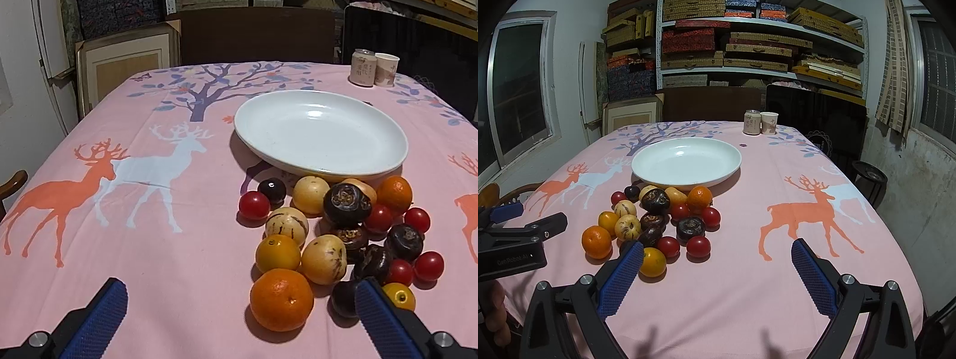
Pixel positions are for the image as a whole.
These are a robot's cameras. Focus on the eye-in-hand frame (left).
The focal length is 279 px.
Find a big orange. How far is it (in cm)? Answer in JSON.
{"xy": [281, 300], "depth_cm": 18.1}
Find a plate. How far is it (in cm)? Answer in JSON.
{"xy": [321, 136], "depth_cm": 40.7}
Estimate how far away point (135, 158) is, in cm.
37.7
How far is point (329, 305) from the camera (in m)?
0.214
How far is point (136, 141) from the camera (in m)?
0.412
